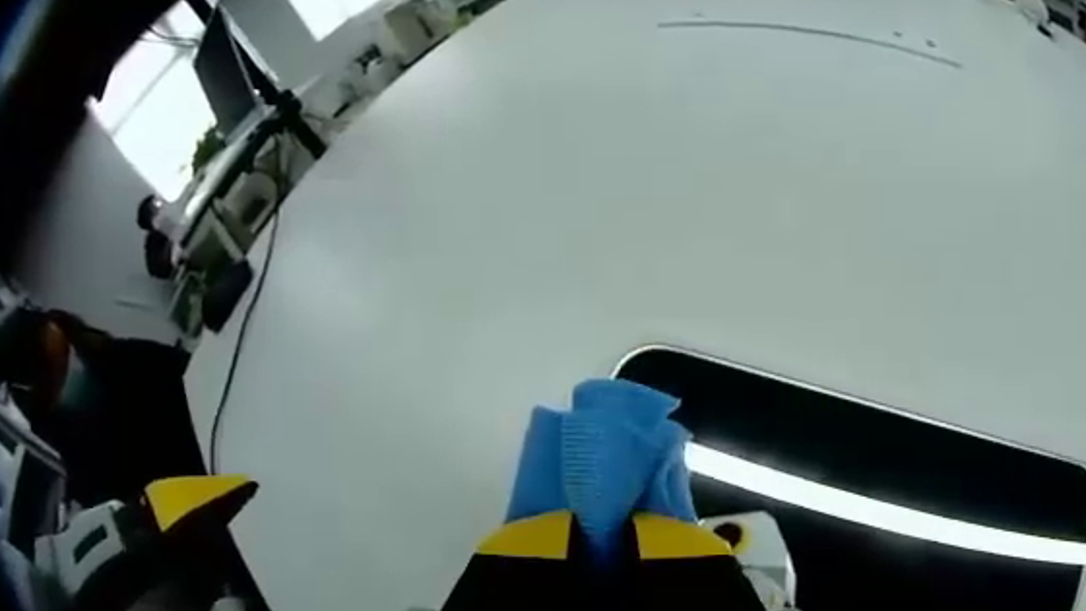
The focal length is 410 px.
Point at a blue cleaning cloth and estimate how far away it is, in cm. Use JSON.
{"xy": [604, 458], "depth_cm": 10.8}
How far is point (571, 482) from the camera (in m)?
0.11
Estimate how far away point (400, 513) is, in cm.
16.2
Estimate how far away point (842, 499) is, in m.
0.10
